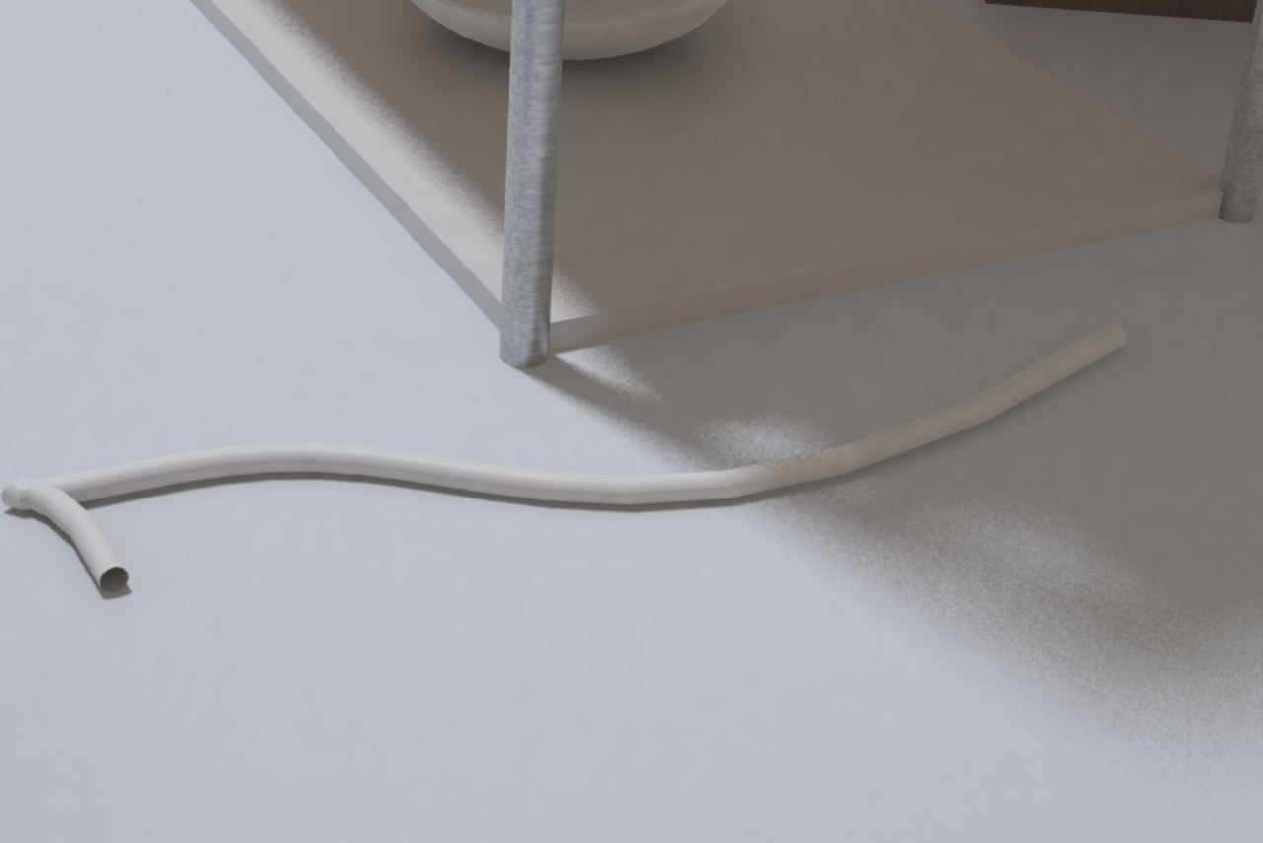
Checking: how far is point (958,278) from my camera right now, in millimetres? Digits only.
608
Can you tell if point (321,7) is more than 300 mm away from the camera? Yes or no?
Yes
From the camera, how far is point (960,718), in millimetres? Digits only.
446
Estimate depth: point (633,11). (Unit: millimetres) Digits only.
730
I need to know which is nearer the camera, point (648,59) or point (163,464).
point (163,464)
Can you tell if point (83,542) is more than 800 mm away from the camera? Yes or no?
No
